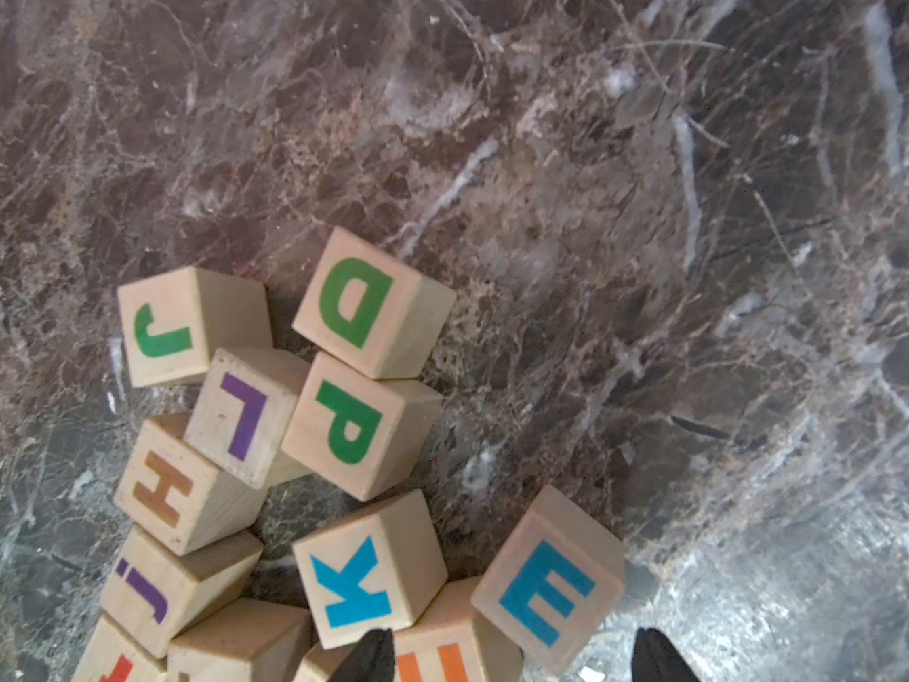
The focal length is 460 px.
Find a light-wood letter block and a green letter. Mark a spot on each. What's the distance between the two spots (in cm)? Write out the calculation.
Light-wood letter block: at (190, 312), depth ~ 13.5 cm
Green letter: at (353, 329), depth ~ 12.4 cm
Difference across the image ~ 5.2 cm
Depth difference = 13.5 - 12.4 = 1.1 cm
Distance = sqrt(difference across the image**2 + depth difference**2) = sqrt(5.2**2 + 1.1**2) = 5.3 cm
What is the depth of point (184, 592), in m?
0.138
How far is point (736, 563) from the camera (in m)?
0.133
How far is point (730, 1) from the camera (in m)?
0.130
